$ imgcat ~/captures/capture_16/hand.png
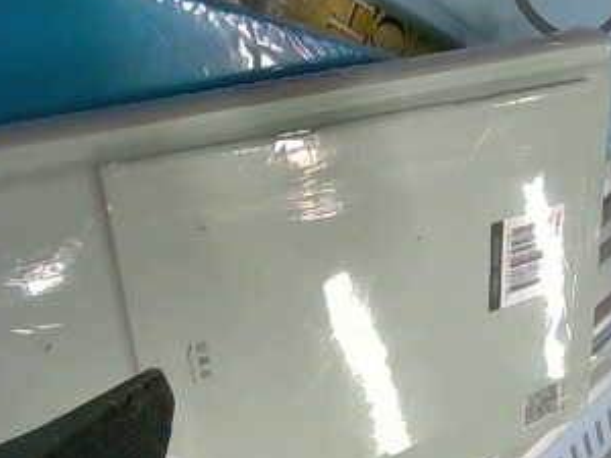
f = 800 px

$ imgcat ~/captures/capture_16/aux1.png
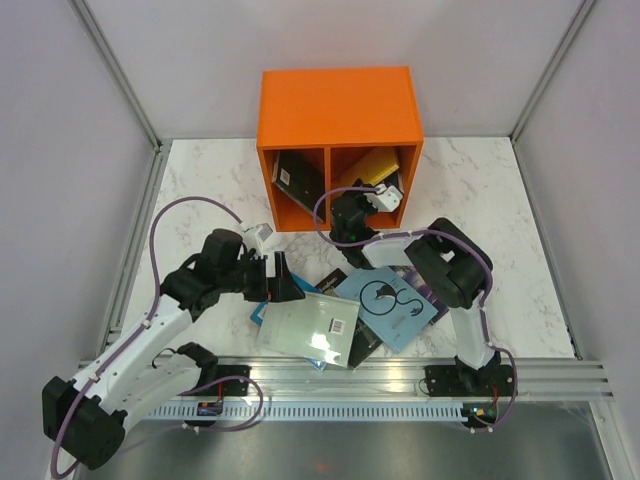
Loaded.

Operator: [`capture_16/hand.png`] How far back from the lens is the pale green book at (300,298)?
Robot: 0.226 m.
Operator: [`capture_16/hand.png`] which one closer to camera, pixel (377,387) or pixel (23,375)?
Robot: Pixel (23,375).
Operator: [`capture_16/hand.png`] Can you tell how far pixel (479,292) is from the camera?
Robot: 0.258 m.
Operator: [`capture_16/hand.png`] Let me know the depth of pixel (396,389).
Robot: 0.253 m.
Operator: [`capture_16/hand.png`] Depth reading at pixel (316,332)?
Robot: 0.232 m.
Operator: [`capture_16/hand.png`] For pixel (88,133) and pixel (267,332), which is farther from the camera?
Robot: Pixel (267,332).
